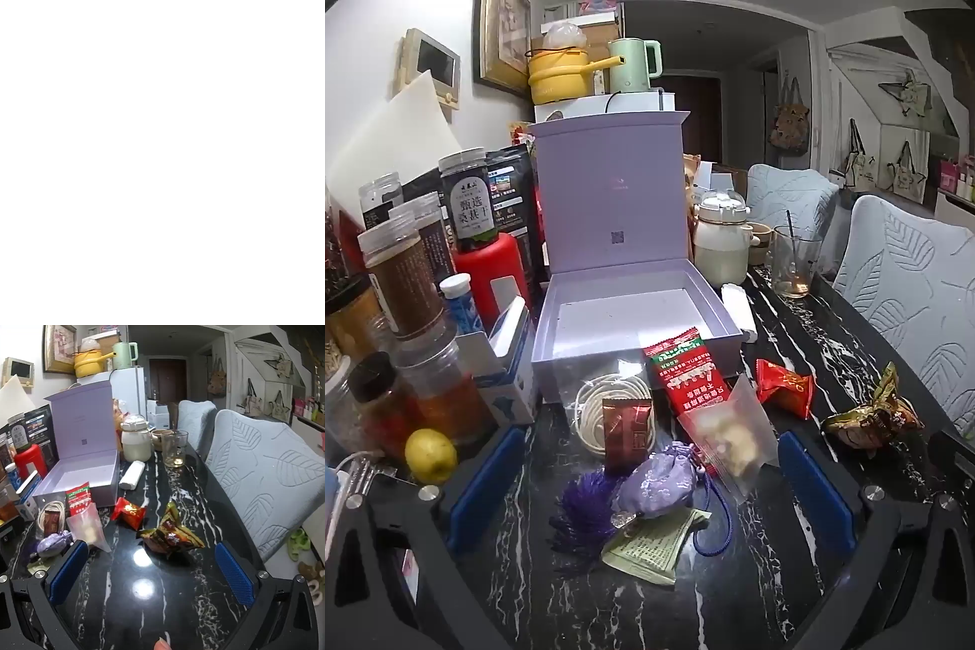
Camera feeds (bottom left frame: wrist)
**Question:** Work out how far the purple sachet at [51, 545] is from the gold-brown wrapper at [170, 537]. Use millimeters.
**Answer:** Approximately 193mm.

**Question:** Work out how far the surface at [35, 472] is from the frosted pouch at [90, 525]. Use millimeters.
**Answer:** Approximately 269mm.

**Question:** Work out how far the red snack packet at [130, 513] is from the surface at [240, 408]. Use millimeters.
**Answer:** Approximately 2034mm.

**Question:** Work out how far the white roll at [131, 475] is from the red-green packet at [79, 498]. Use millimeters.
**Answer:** Approximately 170mm.

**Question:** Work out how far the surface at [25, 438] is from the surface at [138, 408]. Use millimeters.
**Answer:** Approximately 896mm.

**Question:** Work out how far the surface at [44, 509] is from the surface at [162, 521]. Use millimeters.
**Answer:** Approximately 277mm.

